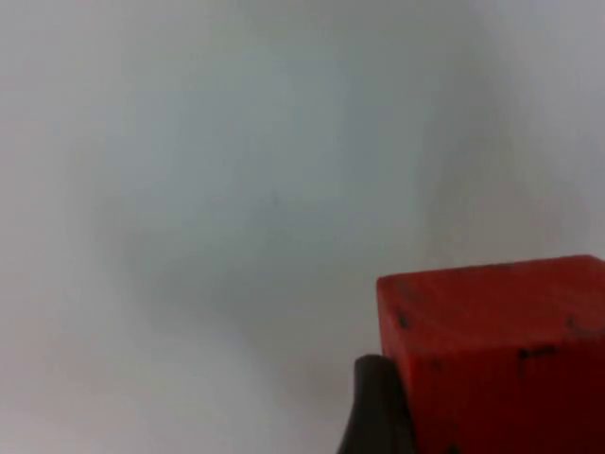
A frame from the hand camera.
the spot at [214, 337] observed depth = 17.7 centimeters.
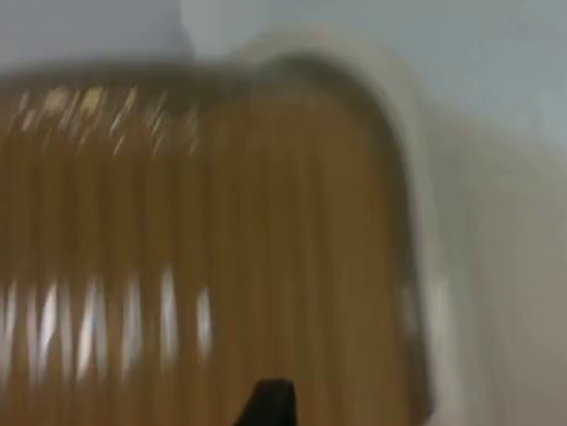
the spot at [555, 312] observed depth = 28.3 centimeters.
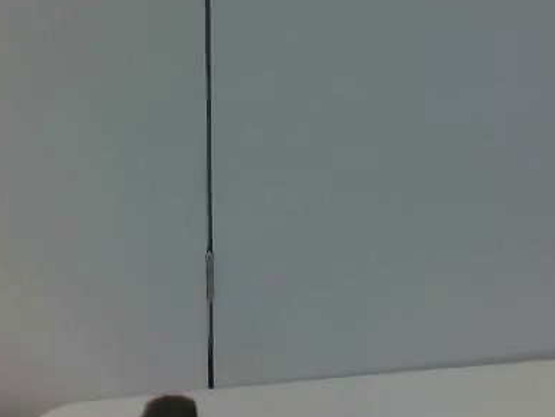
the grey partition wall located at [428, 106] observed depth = 50.6 centimeters.
